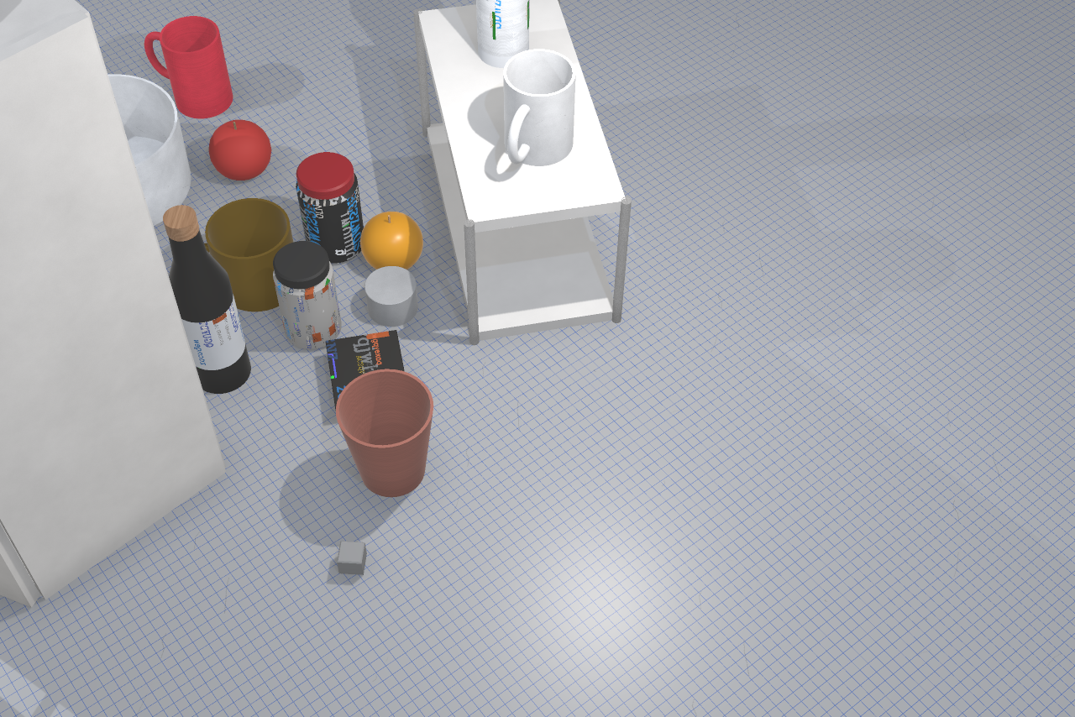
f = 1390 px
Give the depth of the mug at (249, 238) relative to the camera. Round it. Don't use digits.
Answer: one hundred fifty-four centimetres
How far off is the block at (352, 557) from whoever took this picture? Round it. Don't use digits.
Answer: one hundred twenty-nine centimetres
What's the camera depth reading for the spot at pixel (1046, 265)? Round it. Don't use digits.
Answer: one hundred fifty-six centimetres
